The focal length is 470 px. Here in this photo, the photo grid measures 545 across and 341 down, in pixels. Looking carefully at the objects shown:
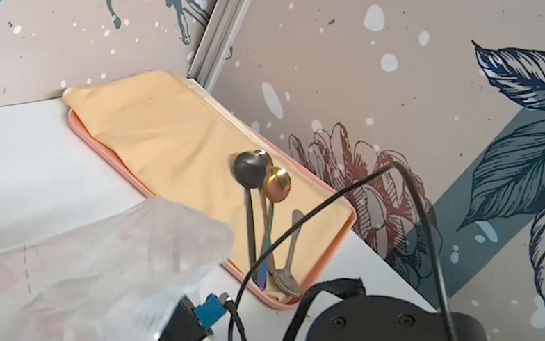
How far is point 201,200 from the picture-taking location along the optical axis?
0.628 meters

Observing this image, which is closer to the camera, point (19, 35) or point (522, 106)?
point (19, 35)

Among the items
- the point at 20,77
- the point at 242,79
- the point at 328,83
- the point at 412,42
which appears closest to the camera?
the point at 20,77

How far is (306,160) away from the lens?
0.845 metres

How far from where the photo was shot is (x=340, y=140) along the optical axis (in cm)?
79.9

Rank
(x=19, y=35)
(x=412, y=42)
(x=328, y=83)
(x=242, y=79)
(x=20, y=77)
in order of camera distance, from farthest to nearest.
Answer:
(x=242, y=79) > (x=328, y=83) > (x=412, y=42) > (x=20, y=77) > (x=19, y=35)

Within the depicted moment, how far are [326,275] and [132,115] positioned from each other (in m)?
0.334

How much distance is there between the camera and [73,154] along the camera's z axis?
1.885ft

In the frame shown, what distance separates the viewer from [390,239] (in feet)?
2.600

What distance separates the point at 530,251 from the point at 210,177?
1.263 ft

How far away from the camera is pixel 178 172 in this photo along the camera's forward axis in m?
0.641

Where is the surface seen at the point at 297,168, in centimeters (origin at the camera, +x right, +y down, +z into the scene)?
(2.9, -0.4, 78.3)

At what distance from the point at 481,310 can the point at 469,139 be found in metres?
0.215

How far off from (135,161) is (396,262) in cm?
41.6

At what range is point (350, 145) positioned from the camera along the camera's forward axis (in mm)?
792

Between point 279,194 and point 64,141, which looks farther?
point 279,194

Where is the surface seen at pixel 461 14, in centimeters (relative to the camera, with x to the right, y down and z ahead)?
(21.5, -18.1, 67.1)

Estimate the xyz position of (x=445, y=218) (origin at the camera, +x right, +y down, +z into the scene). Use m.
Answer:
(0.213, 0.058, 0.743)

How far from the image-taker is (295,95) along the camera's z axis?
82.6 centimetres

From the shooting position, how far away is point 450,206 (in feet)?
2.411

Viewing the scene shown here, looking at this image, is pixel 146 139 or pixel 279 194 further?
pixel 279 194

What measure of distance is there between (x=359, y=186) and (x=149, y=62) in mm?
393

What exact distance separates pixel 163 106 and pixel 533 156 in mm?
470
